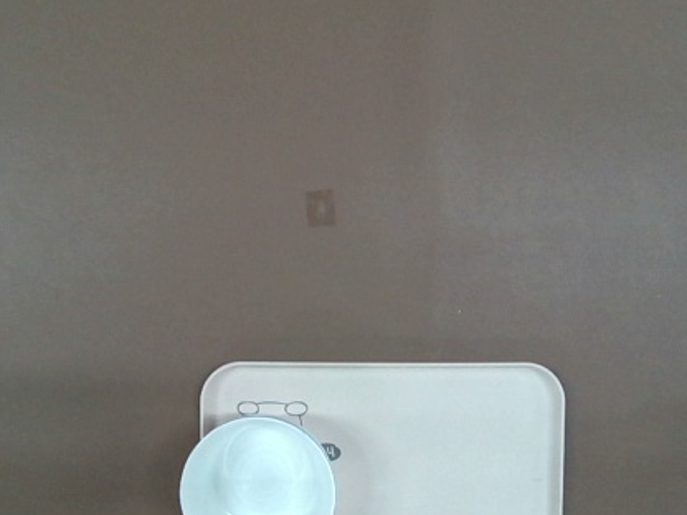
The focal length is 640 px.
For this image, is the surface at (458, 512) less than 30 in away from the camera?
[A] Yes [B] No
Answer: A
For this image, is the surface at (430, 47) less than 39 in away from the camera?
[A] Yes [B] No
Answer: A
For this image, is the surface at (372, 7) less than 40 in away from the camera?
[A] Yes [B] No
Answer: A
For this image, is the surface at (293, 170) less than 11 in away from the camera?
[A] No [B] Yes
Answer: A
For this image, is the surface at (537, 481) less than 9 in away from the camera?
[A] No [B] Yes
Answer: A
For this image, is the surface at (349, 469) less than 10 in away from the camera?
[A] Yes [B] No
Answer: B
